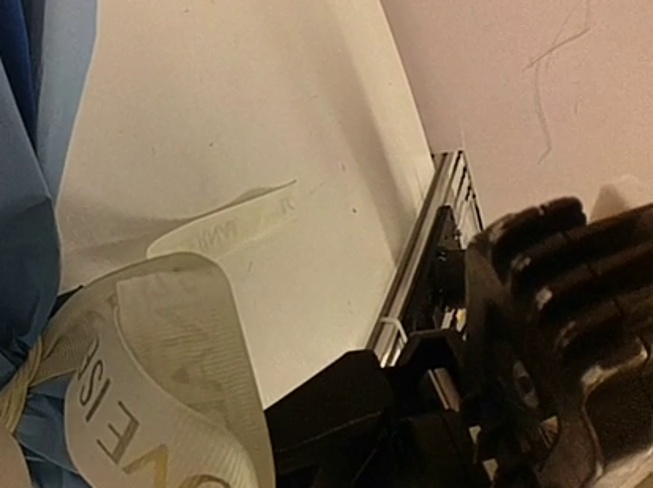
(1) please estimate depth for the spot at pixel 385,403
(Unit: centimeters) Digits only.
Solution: 12.9
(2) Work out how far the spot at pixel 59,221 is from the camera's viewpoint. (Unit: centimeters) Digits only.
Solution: 19.7
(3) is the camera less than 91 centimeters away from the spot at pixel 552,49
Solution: yes
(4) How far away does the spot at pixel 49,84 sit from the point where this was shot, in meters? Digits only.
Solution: 0.122
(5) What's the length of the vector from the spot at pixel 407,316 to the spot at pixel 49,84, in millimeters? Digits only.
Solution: 412
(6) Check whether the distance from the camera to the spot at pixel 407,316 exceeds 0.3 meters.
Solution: yes
